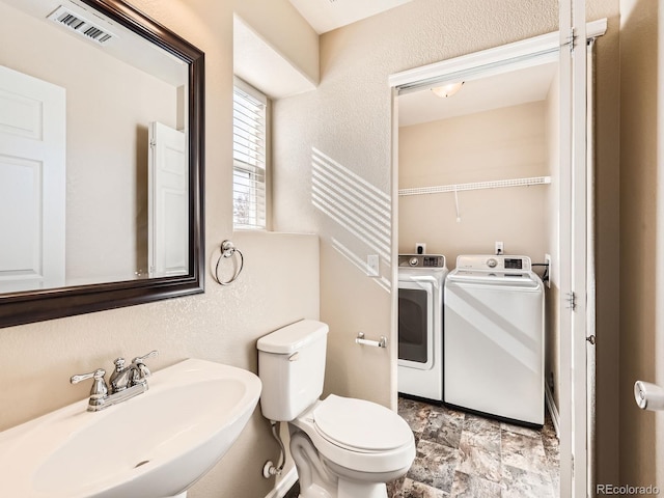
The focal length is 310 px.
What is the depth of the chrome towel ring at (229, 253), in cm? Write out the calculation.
Opposite edges: (231, 241), (220, 285)
Physical size ~ 18.8 cm
Size in pixels = sqrt((231 - 220)**2 + (285 - 241)**2) = 45 px
Depth = focal length * physical size / size in pixels = 310 * 18.8 / 45 = 129.5 cm
